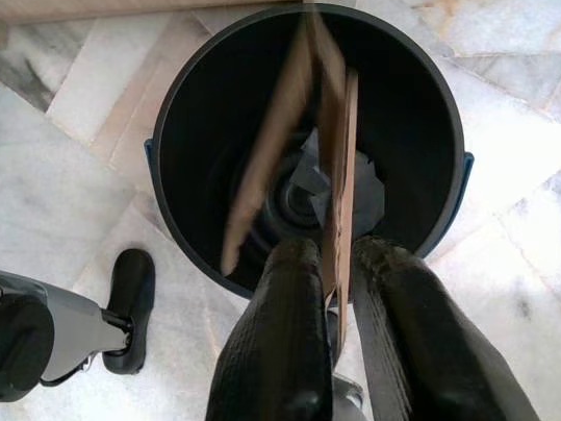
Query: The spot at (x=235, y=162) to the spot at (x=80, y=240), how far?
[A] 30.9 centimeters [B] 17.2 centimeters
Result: A
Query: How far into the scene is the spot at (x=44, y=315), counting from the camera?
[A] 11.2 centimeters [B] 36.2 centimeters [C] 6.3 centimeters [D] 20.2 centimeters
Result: B
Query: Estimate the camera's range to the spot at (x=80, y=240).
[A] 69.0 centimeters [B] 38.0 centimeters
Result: A
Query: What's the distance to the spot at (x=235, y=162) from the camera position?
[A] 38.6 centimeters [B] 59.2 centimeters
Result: B
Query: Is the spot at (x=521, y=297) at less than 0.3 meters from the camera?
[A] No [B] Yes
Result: A
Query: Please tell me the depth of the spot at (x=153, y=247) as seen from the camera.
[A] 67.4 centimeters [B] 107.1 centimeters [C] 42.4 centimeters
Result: A
